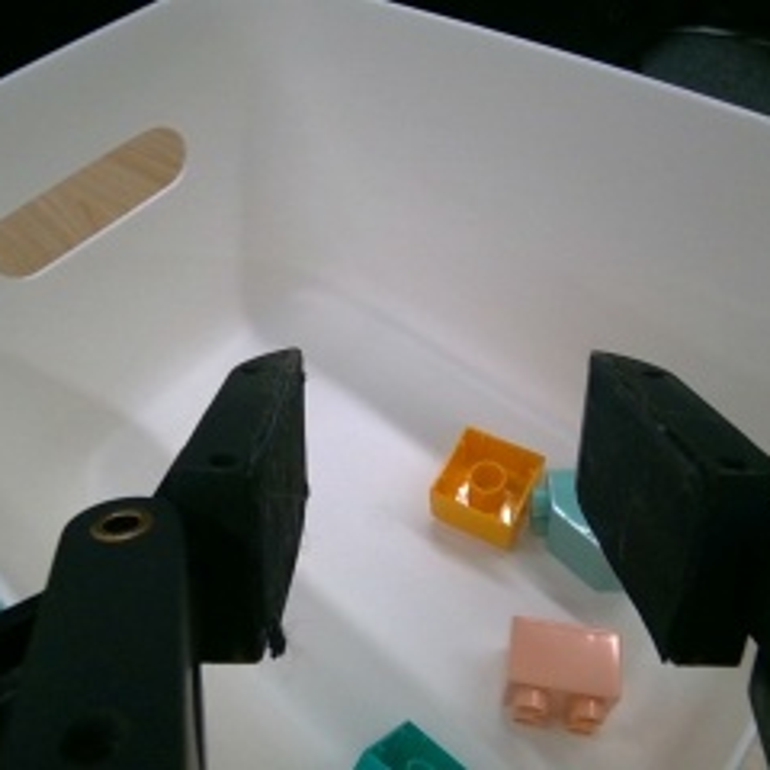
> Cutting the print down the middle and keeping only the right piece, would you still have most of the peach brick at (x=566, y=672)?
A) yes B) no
A)
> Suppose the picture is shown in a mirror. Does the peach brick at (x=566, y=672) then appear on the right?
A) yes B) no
B)
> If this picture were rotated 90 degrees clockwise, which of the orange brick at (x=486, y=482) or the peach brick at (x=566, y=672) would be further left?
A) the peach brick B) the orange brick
A)
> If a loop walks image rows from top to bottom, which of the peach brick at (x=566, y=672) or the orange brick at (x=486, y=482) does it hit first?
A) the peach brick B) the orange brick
B)
